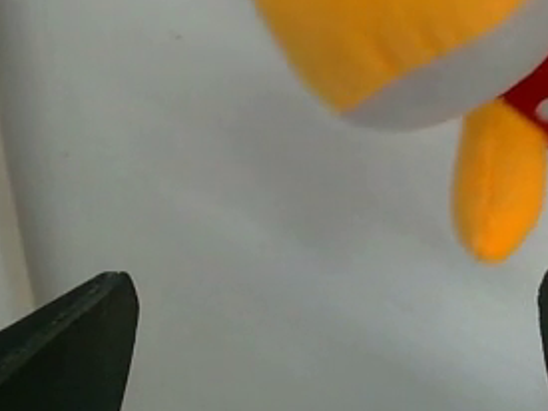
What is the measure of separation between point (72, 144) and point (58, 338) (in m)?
0.312

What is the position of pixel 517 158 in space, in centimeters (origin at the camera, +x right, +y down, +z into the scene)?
(6.4, -1.2, 20.0)

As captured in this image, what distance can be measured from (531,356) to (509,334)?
0.048ft

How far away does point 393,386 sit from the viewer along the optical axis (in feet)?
1.257

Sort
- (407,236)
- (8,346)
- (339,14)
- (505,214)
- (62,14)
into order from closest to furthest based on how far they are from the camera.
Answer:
(8,346), (339,14), (505,214), (407,236), (62,14)

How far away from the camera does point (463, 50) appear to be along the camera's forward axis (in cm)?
15.7

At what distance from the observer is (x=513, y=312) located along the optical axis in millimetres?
363

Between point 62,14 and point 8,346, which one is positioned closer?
point 8,346

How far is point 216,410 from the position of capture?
0.411m

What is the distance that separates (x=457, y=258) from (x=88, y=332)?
26.7cm

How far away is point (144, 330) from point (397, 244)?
0.465 ft

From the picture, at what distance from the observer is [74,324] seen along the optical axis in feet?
0.393

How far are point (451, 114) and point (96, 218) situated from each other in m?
0.271

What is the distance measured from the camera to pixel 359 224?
377 mm

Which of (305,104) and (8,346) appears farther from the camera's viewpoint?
(305,104)

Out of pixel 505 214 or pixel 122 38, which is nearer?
pixel 505 214

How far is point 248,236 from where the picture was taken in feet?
1.290

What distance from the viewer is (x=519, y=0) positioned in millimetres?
150

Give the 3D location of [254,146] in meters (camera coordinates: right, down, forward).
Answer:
(-0.009, -0.029, 0.386)

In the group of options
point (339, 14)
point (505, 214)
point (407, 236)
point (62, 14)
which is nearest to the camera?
point (339, 14)

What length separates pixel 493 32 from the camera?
6.05 inches

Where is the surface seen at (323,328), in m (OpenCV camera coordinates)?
(0.025, 0.061, 0.389)
